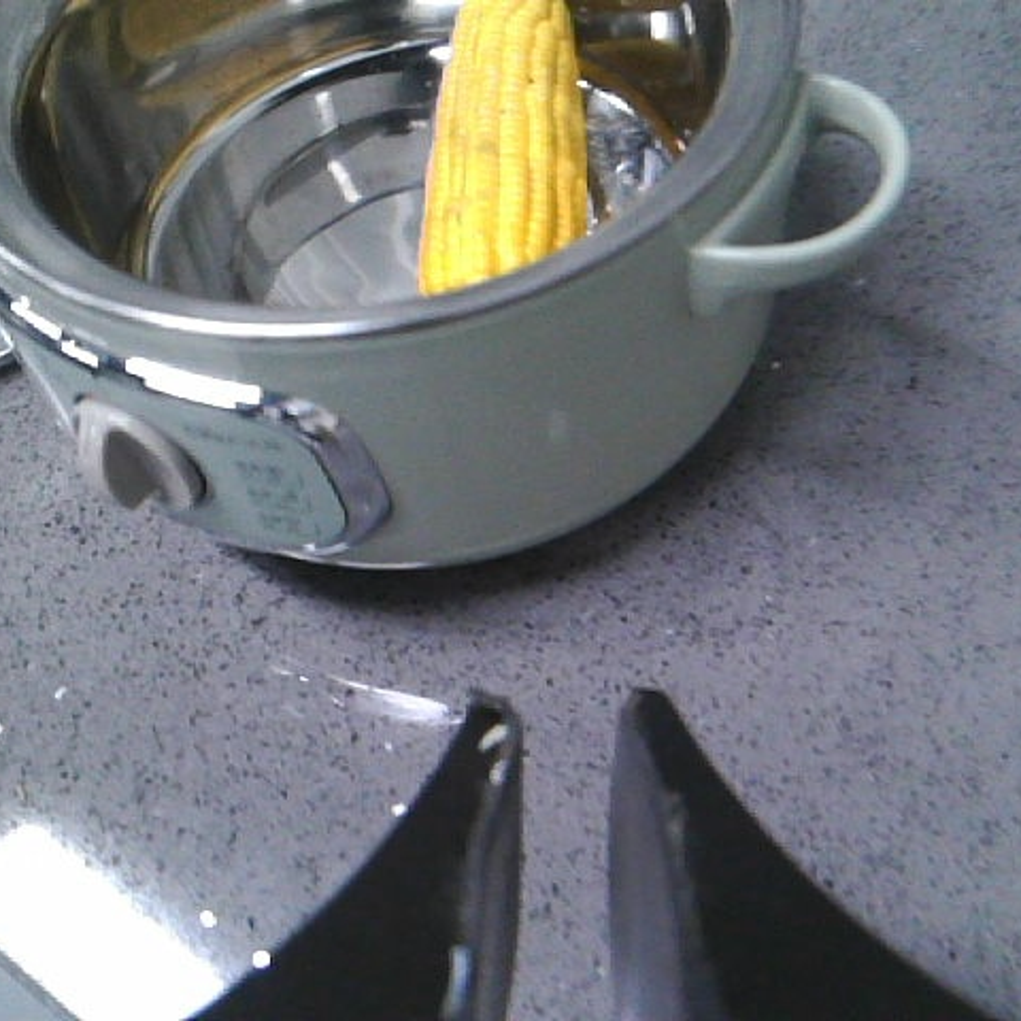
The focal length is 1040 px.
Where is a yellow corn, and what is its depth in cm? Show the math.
Pixel: (507, 154)
Edges: (432, 146), (586, 146)
Size in pixels = 586 - 432 = 154 px
True size: about 4.7 cm
Depth = focal length * true size / size in pixels = 1040 * 4.7 / 154 = 31.7 cm
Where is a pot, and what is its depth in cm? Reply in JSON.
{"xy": [181, 181], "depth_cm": 36.6}
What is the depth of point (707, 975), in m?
0.07
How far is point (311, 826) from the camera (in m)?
0.31
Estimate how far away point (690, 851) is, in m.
0.08
